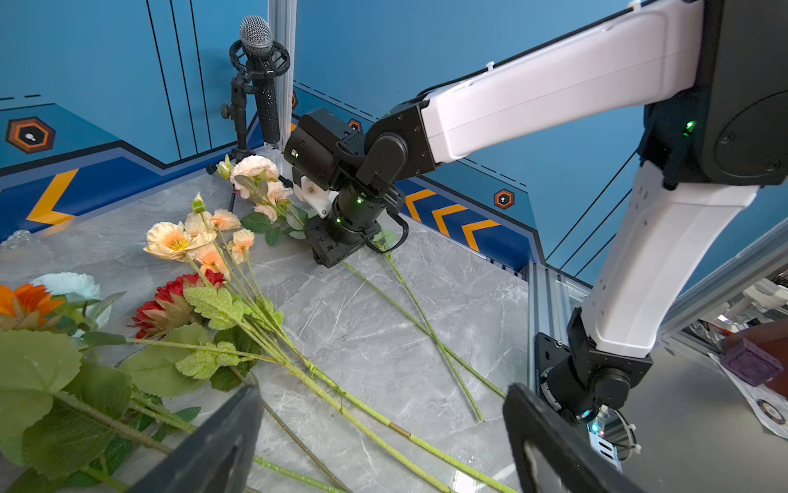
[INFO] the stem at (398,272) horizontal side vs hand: Right
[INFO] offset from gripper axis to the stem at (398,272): Right by 23 mm, then down by 185 mm
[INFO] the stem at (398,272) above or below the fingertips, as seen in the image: Above
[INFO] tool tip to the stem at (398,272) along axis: 360 mm
